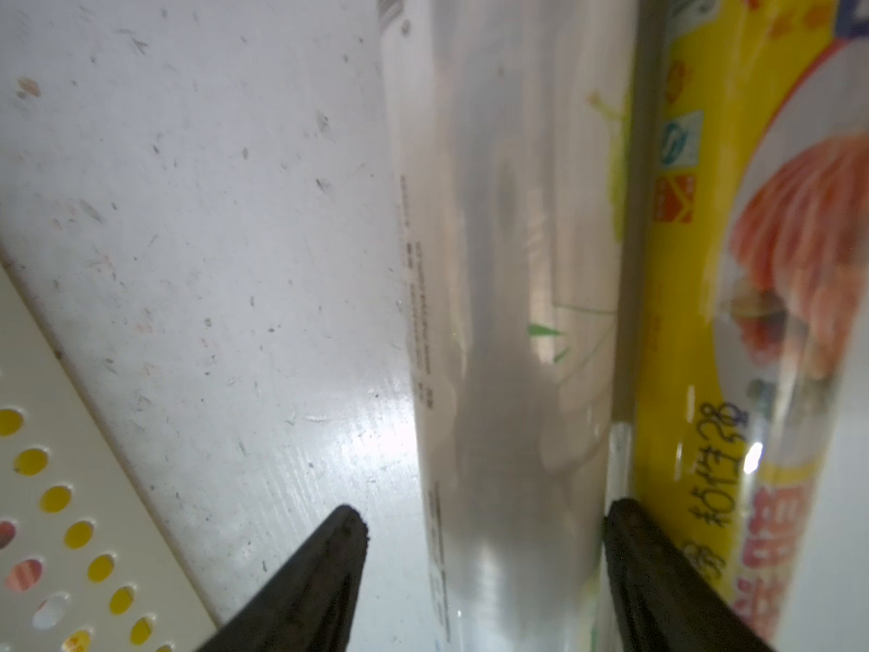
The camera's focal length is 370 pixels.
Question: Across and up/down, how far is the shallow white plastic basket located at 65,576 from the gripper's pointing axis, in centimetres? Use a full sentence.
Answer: The sideways and vertical offset from the gripper's axis to the shallow white plastic basket located at 65,576 is 14.0 cm left and 4.0 cm down.

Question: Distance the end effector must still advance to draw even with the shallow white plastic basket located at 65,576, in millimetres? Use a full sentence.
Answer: The shallow white plastic basket located at 65,576 lies ahead of the gripper tips, along the gripper axis, by 11 mm.

